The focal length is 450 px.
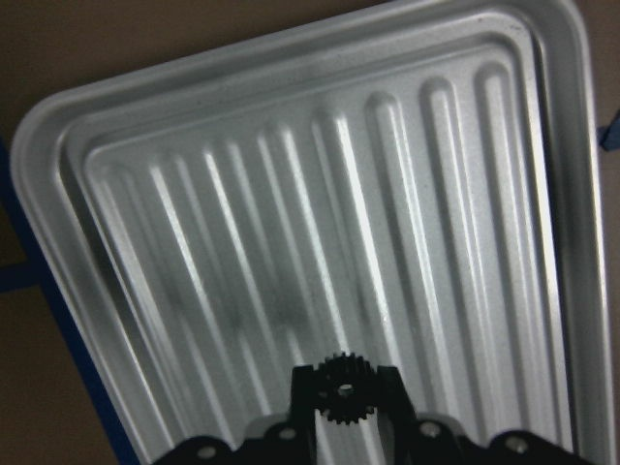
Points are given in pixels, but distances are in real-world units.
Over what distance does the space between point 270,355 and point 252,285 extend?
0.033 m

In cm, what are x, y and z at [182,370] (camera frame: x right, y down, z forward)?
(-5.5, 5.8, 19.0)

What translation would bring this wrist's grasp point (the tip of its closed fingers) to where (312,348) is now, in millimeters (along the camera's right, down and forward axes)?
(-12, -9, 30)

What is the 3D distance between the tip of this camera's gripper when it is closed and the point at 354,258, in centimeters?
5.1

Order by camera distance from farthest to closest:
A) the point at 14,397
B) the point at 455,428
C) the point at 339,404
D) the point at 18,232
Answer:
1. the point at 14,397
2. the point at 18,232
3. the point at 339,404
4. the point at 455,428

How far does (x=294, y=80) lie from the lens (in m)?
0.159

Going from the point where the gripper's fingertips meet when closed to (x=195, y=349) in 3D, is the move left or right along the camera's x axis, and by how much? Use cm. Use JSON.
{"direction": "left", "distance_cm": 6.0}

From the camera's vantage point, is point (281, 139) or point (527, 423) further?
point (527, 423)

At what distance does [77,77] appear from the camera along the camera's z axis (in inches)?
6.18

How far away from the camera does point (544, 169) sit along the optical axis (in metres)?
0.174

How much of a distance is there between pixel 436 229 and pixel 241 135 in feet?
0.273

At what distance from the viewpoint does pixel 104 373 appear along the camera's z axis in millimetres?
176

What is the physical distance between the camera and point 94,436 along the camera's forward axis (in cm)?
19.9

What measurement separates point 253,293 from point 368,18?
110 millimetres

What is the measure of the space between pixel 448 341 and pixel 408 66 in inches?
4.44

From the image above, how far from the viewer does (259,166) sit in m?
0.167

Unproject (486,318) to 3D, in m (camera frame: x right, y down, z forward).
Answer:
(0.074, 0.036, 0.190)

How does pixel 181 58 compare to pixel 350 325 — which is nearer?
pixel 181 58

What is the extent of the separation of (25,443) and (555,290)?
0.240 meters

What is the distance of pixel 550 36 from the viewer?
6.28 inches

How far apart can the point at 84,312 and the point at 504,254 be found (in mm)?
166

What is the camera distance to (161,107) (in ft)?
0.523

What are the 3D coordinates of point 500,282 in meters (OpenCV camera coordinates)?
(0.078, 0.021, 0.186)

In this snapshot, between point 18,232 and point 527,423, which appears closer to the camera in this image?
point 18,232

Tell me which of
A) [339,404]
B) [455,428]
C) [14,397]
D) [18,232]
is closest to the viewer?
[455,428]

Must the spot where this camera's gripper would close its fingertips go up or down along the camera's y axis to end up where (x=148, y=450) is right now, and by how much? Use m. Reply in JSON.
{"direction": "down", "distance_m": 0.038}

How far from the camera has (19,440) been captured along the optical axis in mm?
198
